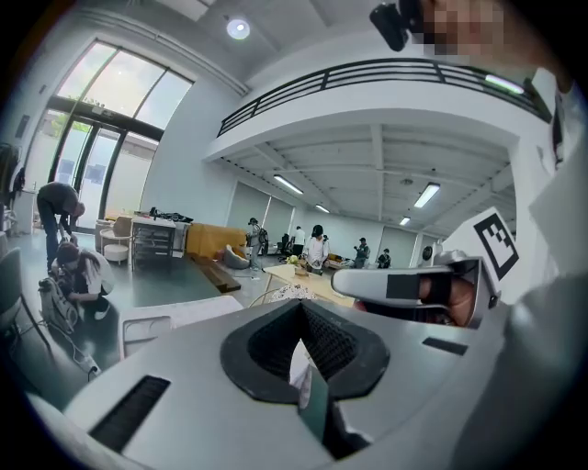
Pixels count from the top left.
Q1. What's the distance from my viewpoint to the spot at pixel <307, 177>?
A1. 3358 millimeters

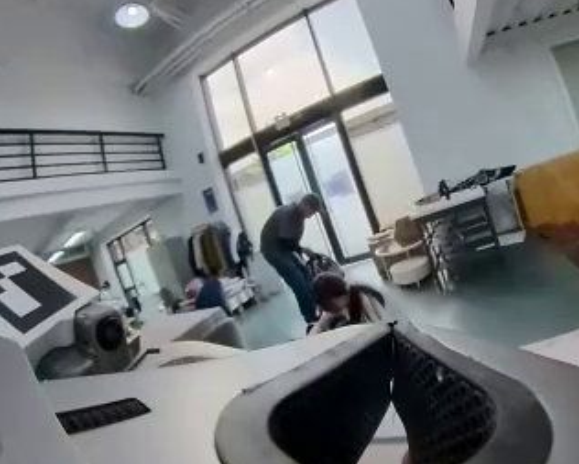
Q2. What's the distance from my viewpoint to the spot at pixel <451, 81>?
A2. 2721 millimeters

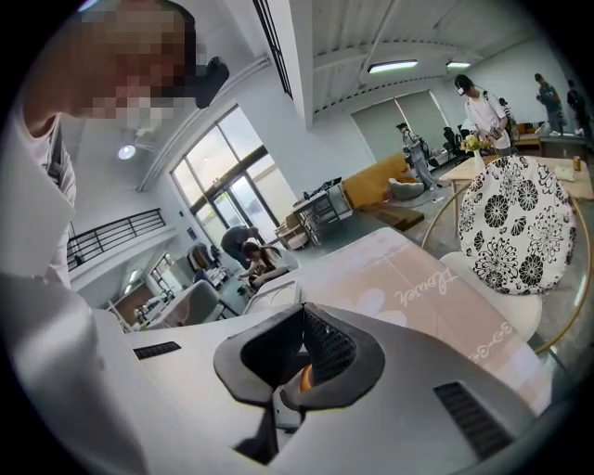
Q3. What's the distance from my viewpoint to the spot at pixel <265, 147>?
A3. 3123 millimeters

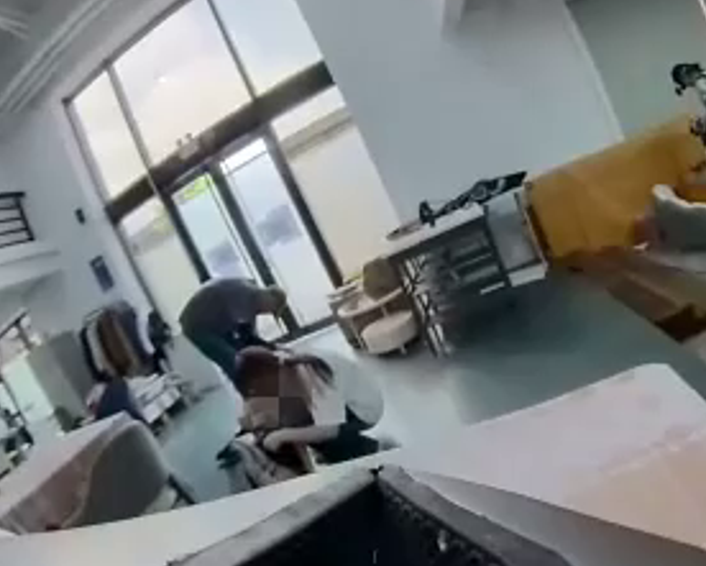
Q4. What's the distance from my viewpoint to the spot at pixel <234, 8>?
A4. 3576 millimeters

